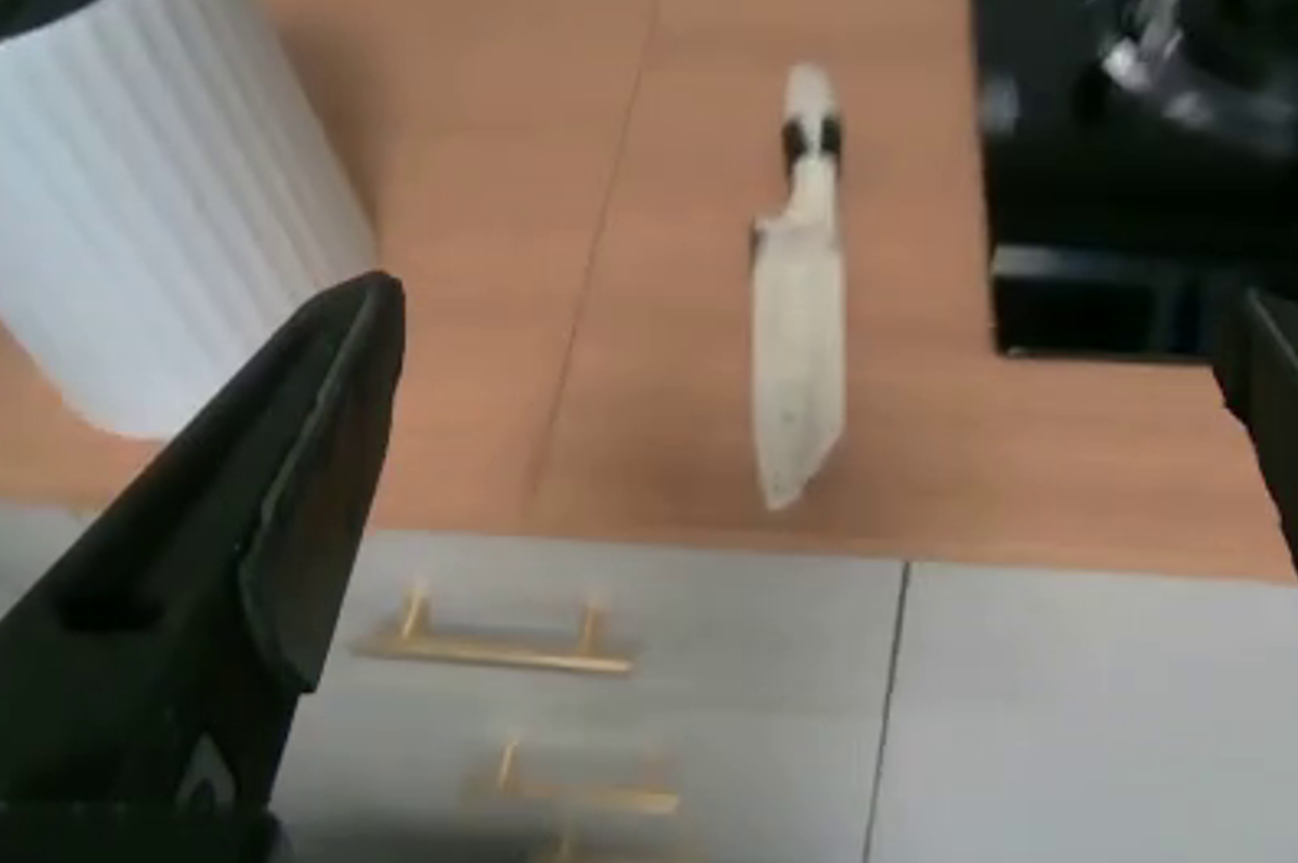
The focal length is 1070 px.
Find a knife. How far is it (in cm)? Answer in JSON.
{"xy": [796, 325], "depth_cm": 48.1}
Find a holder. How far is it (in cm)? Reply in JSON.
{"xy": [57, 125], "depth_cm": 34.4}
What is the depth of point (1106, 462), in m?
0.45
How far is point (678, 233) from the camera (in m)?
0.54
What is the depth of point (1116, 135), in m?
0.56
